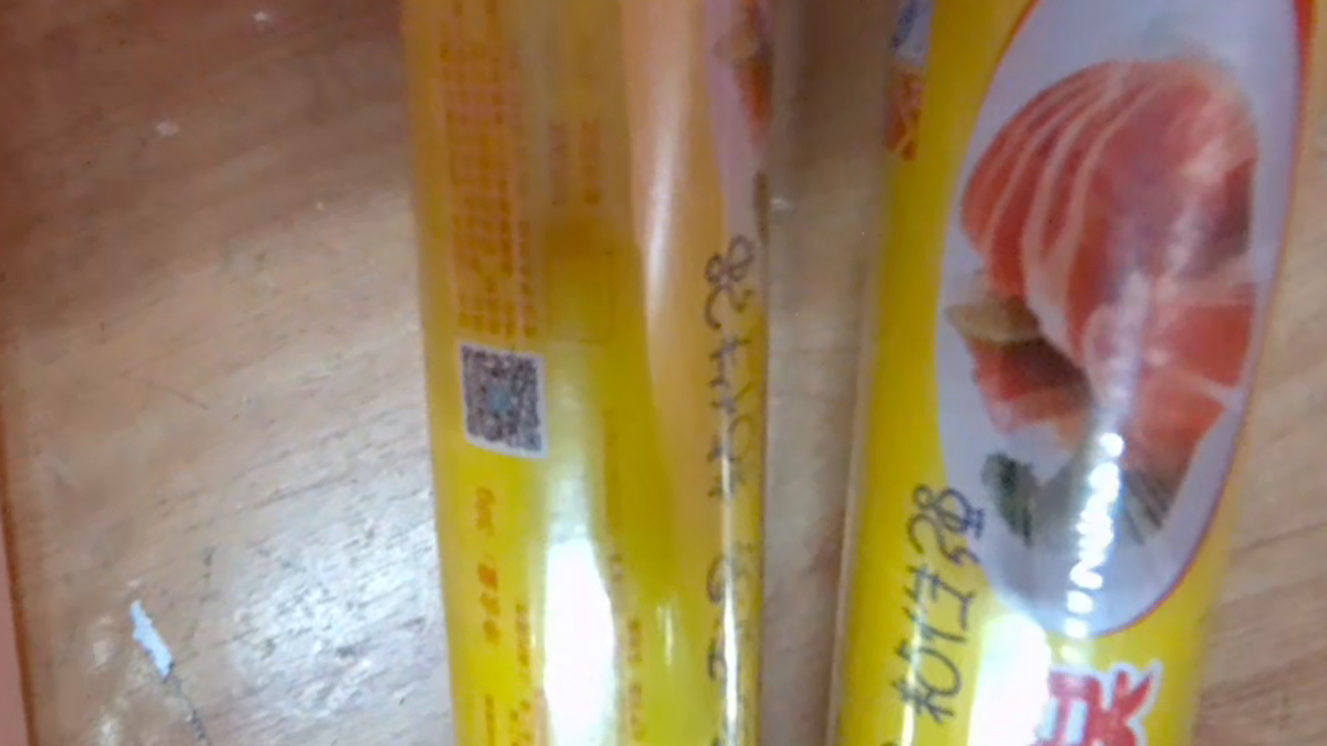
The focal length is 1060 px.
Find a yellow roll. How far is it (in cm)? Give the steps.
Pixel: (578, 171)
Opposite edges: (422, 295), (762, 292)
Apparent size = √((762 - 422)² + (295 - 292)²) = 340 px
Actual size ≈ 3.6 cm
Distance from the camera = focal length · actual size / apparent size = 1060 · 3.6 / 340 = 11.2 cm
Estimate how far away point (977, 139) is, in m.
0.11
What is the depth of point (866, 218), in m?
0.14
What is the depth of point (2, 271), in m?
0.15
